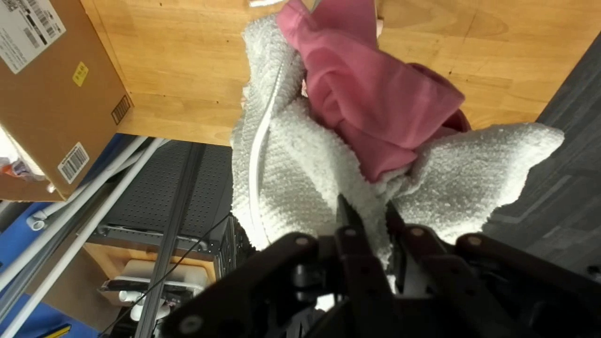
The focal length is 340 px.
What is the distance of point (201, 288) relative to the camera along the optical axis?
129.5cm

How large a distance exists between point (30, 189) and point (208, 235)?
2.470 ft

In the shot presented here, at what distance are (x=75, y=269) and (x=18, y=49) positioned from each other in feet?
4.227

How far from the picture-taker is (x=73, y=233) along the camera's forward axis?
1.440 metres

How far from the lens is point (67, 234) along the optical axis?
142.4 cm

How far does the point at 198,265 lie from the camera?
1339mm

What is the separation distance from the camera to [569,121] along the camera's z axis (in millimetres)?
1706

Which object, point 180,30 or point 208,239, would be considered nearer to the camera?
point 180,30

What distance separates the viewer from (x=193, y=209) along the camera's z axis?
148.8 centimetres

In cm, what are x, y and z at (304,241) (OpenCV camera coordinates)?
(0.1, 2.5, 12.1)

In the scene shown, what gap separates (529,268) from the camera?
0.347 ft

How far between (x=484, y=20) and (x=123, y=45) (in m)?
0.749

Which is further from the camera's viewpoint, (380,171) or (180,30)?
(180,30)

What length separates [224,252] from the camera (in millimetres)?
1432

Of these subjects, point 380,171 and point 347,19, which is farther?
point 347,19

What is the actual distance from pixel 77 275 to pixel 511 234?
264.1 centimetres

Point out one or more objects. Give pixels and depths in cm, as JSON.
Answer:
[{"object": "white-grey cloth", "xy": [301, 183], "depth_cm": 17.6}, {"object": "rose-pink cloth", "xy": [371, 98], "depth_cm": 17.0}]

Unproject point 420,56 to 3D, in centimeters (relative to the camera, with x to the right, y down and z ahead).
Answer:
(24.3, -23.6, 70.6)
